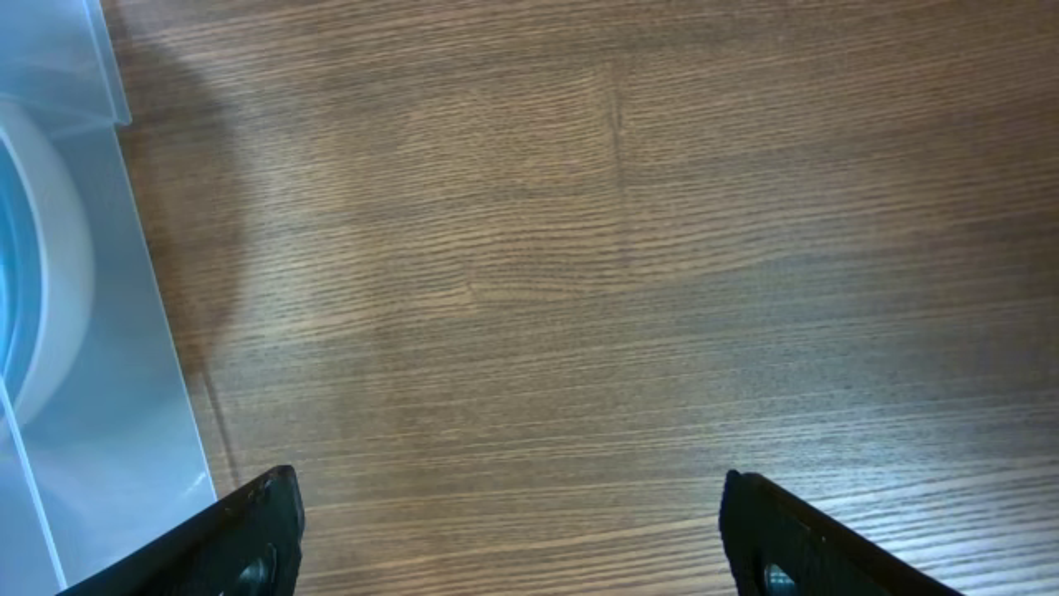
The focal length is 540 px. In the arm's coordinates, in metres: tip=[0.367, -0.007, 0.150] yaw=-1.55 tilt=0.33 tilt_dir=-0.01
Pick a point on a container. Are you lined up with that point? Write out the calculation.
Container: at (105, 472)
Spot straight below the gripper: (522, 337)
Error right in the image ≈ -0.208 m
Error up in the image ≈ -0.071 m
Image right, in the arm's axes = (cos(yaw), sin(yaw)) = (cos(-1.55), sin(-1.55)) = (0.021, -1.000)
Image up, in the arm's axes = (-sin(yaw), cos(yaw)) = (1.000, 0.021)
Move = error right × image right + error up × image up = -0.208 × (0.021, -1.000) + (-0.071) × (1.000, 0.021) = (-0.075, 0.207) m
Goal = tip + move = (0.367, -0.007) + (-0.075, 0.207) = (0.292, 0.200) m
Distance to move = √((-0.075)² + 0.207²) = 0.220 m
Lined up (within 0.02 m)? 0.220 ≥ 0.02, so no
